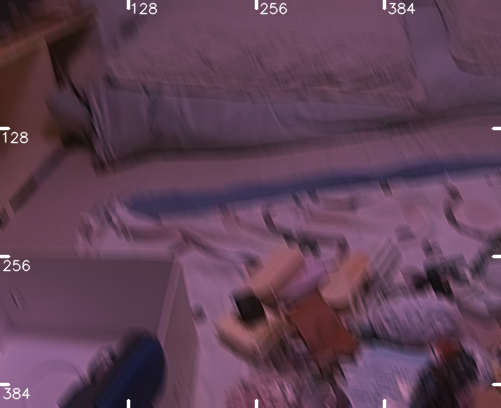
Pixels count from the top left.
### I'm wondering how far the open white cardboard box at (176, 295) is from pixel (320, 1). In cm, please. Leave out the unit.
87.6

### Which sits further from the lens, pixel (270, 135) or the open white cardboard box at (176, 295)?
pixel (270, 135)

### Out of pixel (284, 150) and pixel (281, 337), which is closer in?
pixel (281, 337)

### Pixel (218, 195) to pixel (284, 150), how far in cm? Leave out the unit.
23.0

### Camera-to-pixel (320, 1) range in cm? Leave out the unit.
100.1

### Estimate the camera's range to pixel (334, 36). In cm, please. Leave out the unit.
91.2

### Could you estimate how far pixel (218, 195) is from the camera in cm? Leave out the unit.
69.6

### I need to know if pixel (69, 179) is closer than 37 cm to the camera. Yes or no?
no

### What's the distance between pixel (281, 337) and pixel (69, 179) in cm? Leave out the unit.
65.3

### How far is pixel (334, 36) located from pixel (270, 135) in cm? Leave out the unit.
27.6

